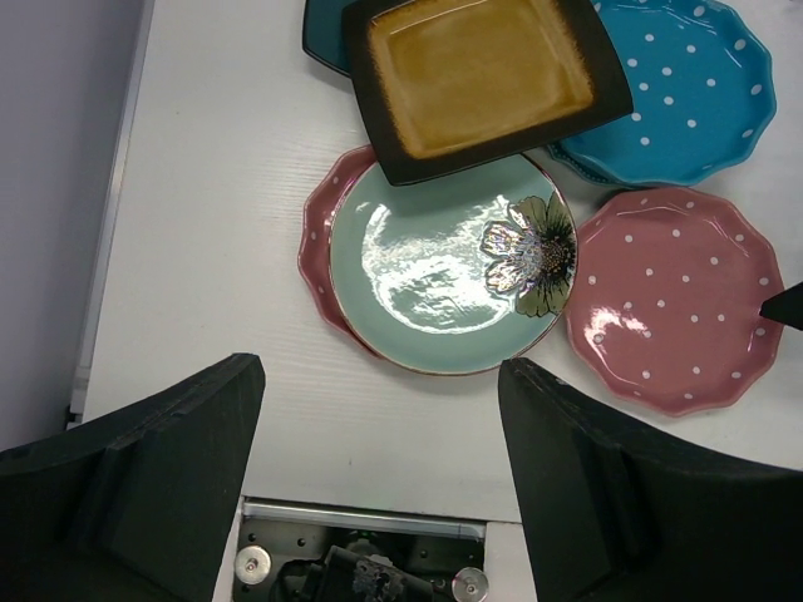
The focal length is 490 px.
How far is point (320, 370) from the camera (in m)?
0.414
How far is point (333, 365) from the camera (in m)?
0.415
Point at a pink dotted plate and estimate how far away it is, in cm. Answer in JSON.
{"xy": [675, 272], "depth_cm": 42.3}
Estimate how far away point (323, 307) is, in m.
0.394
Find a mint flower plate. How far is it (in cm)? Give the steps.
Position in the image: (453, 266)
Edges: (332, 275), (575, 259)
Apparent span = √((575 - 332)² + (275 - 259)²) = 244 px
True span ≈ 18.9 cm
Depth = focal length · true span / apparent span = 490 · 18.9 / 244 = 38.0 cm
